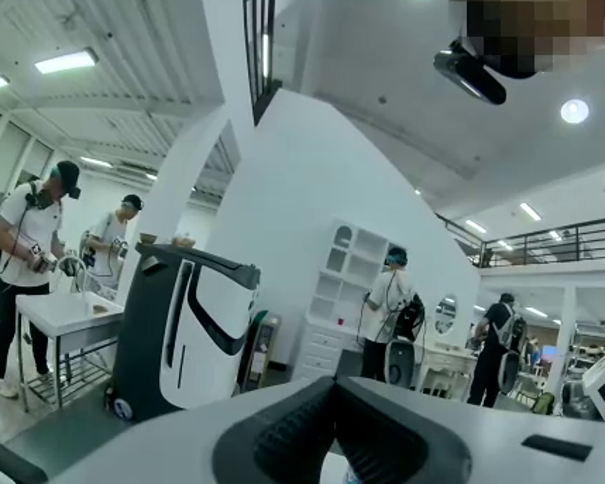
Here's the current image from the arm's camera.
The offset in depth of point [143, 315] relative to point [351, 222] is -1.58 m.
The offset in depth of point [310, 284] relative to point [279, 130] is -0.40 m.
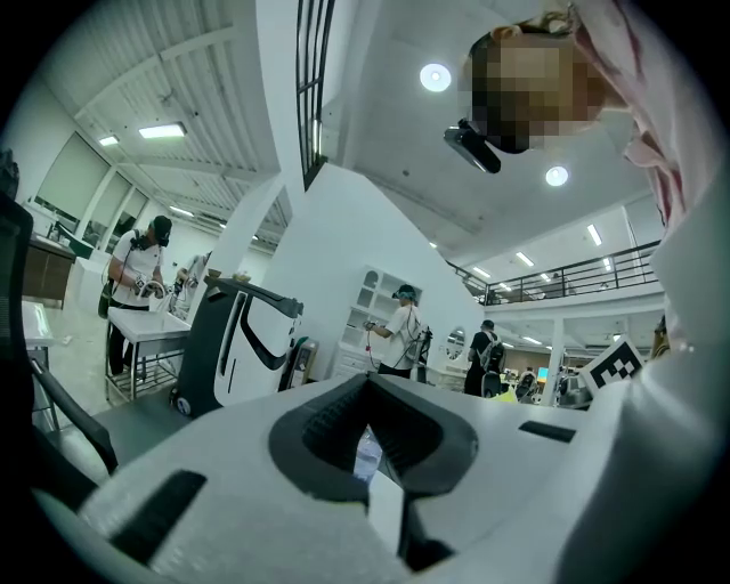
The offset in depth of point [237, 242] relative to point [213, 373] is 0.60 m.
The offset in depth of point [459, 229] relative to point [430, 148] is 2.42 m.
